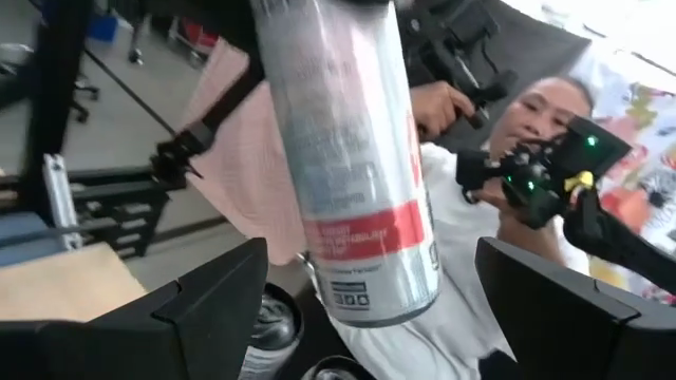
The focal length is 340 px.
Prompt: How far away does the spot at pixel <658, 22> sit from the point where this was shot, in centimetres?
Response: 232.6

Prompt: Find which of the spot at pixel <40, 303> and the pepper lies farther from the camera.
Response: Pepper not found.

